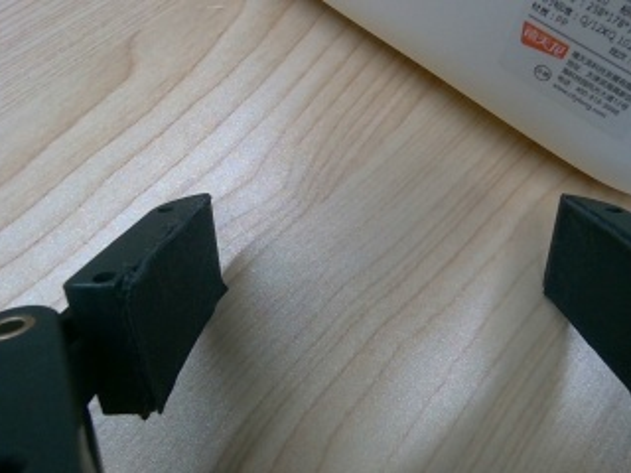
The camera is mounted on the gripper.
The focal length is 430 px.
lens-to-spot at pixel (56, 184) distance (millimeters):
125
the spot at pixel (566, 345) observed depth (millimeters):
97
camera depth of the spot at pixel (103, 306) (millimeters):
66
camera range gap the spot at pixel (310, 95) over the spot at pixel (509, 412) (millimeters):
39
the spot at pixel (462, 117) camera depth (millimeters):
124
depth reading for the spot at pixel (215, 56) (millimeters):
140
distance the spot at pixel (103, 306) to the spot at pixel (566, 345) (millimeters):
98
